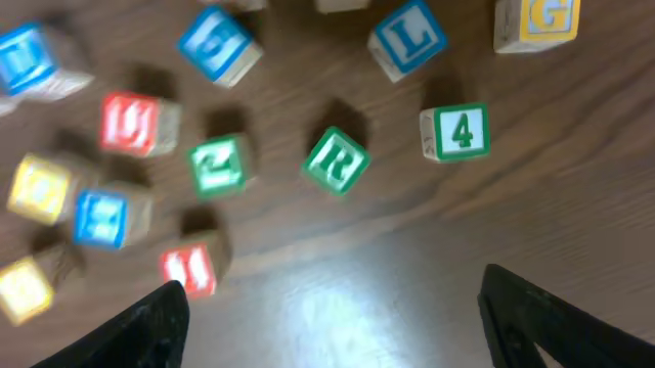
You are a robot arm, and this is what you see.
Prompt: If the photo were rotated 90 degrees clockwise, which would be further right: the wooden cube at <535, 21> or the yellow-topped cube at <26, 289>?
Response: The wooden cube

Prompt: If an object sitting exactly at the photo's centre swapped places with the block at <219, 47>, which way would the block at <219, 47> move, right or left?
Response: Right

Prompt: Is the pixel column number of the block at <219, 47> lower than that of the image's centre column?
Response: Yes

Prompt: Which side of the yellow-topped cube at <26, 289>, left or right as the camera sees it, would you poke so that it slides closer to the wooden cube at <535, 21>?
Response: Left

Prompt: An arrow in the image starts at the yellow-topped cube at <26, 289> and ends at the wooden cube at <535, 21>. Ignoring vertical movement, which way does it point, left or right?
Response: Right

